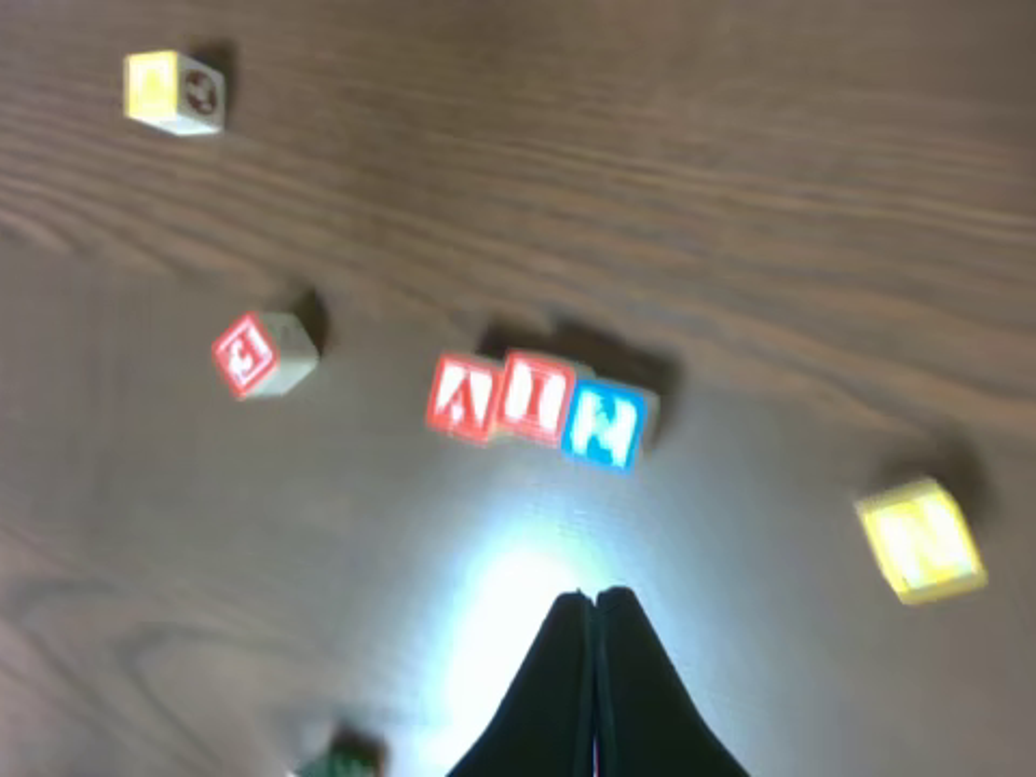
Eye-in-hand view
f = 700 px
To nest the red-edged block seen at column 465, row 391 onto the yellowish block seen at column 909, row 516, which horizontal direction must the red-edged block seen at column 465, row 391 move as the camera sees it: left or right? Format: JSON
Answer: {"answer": "right"}
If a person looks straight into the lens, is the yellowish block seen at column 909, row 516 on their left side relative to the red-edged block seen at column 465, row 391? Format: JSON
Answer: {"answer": "yes"}
